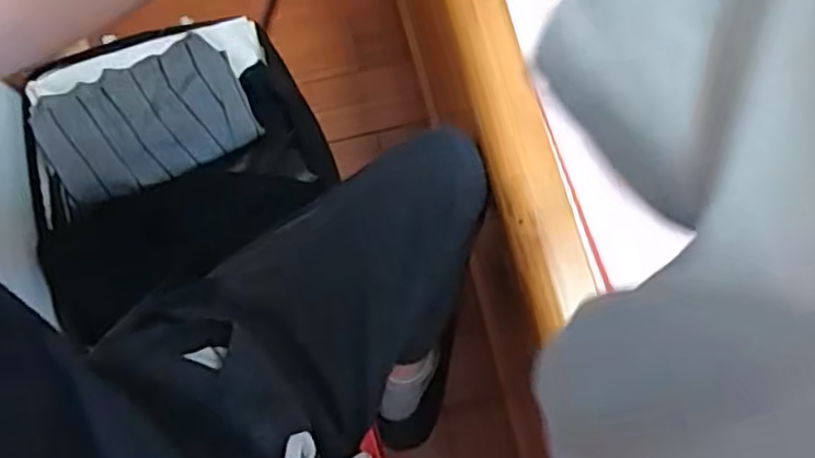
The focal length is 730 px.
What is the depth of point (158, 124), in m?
0.964
